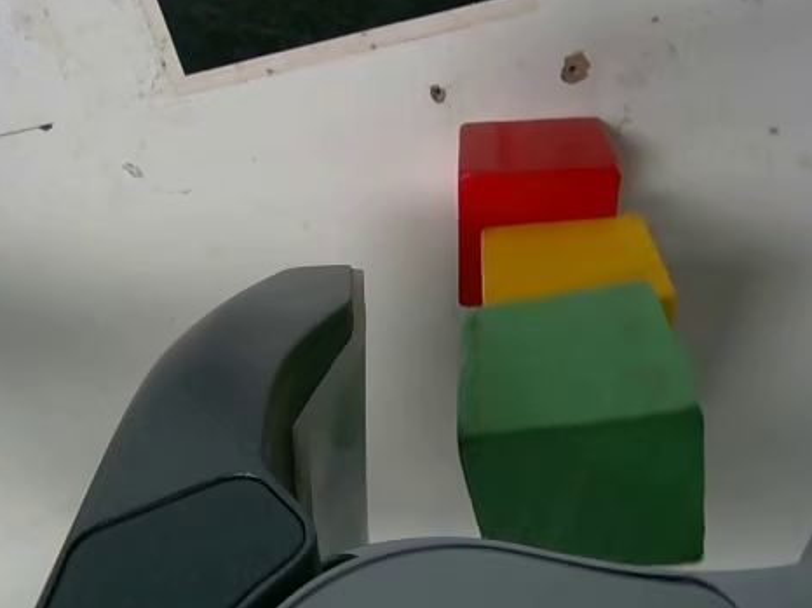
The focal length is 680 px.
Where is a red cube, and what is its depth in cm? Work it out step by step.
Position in the image: (525, 171)
Edges: (459, 212), (615, 212)
Span in the image = 615 - 459 = 156 px
Real span ~ 3.9 cm
Depth = focal length * real span / span in the image = 680 * 3.9 / 156 = 17.0 cm
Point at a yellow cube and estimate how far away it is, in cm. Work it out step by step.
Position in the image: (541, 258)
Edges: (482, 251), (666, 270)
Span in the image = sqrt((666 - 482)**2 + (270 - 251)**2) = 185 px
Real span ~ 4.2 cm
Depth = focal length * real span / span in the image = 680 * 4.2 / 185 = 15.4 cm
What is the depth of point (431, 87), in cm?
19.8
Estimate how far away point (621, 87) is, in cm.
19.1
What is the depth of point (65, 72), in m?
0.21
